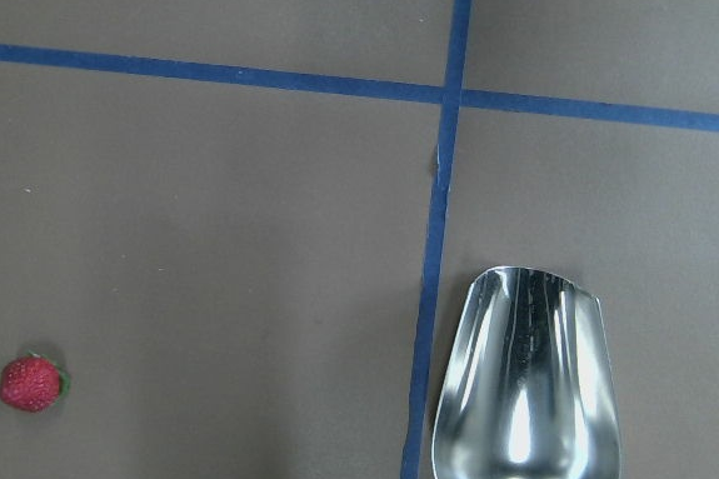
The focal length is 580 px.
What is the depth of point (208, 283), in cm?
33.6
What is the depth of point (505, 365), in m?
0.316
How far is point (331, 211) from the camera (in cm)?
33.3
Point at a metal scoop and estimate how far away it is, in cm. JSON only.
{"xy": [525, 433], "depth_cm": 31.3}
